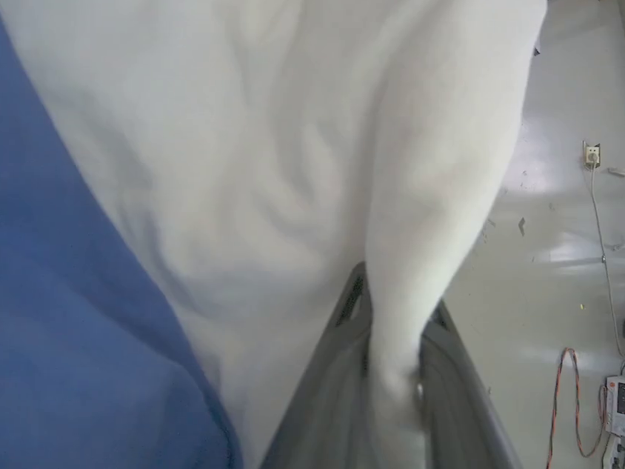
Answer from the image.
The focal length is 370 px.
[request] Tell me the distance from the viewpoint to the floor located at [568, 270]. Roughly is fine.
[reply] Roughly 1390 millimeters
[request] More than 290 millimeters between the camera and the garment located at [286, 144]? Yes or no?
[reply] No
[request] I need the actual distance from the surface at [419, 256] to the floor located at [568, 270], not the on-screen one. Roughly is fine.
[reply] Roughly 1685 millimeters
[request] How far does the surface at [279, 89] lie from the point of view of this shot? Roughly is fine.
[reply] Roughly 126 millimeters
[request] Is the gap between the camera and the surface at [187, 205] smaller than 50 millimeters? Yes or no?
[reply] No
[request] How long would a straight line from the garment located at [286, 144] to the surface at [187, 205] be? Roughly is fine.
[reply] Roughly 37 millimeters
